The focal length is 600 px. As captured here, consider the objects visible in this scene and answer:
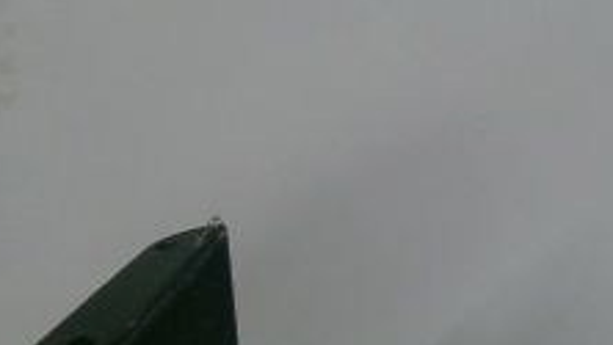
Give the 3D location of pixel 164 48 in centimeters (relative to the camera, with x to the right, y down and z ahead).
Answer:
(-5.3, -4.7, 24.5)

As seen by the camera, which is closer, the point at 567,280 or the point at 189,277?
the point at 189,277

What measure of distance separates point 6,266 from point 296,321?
0.095m

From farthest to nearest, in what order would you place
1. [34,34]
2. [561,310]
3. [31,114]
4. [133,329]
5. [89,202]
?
[34,34]
[31,114]
[89,202]
[561,310]
[133,329]

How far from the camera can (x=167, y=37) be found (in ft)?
0.817

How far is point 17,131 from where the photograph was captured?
0.234 m

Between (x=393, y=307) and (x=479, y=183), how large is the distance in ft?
0.149

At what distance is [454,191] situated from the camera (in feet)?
0.556

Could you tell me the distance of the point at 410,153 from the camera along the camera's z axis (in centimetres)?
18.3

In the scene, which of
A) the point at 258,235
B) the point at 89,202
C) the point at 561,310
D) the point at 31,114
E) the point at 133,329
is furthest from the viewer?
the point at 31,114

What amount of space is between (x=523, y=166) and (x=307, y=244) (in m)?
0.066

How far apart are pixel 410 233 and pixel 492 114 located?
0.164 feet

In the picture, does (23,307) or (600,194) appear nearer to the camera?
(600,194)

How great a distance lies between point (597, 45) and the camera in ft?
0.628

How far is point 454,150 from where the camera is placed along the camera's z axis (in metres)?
0.179

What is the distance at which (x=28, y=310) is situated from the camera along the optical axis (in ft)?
0.595

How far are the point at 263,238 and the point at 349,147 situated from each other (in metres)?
0.040

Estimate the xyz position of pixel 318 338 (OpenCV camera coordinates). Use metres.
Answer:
(0.003, 0.042, 0.152)

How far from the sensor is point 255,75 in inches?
8.77

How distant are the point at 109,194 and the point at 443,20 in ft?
0.423

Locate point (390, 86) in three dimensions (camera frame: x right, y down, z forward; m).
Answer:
(0.029, -0.029, 0.202)

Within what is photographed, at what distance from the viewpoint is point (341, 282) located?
16.0cm

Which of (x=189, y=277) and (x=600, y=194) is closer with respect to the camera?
(x=189, y=277)
